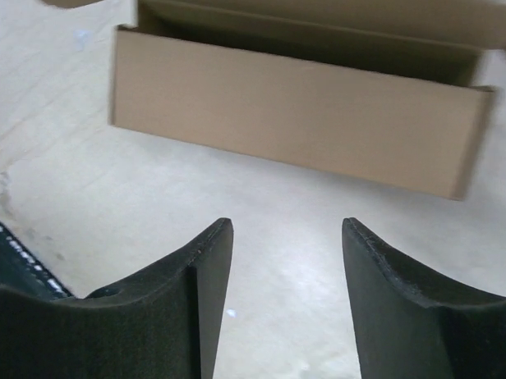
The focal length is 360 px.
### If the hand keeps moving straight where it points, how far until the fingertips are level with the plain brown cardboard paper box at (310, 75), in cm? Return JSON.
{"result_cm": 6}

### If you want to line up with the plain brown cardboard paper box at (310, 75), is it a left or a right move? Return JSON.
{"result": "right"}

